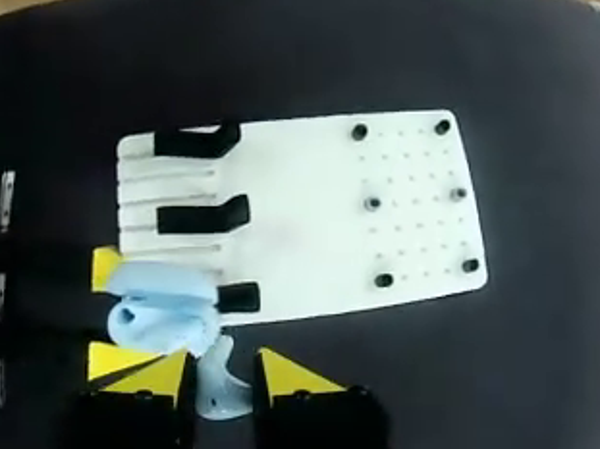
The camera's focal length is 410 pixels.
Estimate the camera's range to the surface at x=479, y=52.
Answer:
~37.7 centimeters
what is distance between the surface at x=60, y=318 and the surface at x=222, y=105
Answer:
~22.5 centimeters
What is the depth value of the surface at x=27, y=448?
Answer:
~25.3 centimeters
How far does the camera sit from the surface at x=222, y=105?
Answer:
~33.0 centimeters
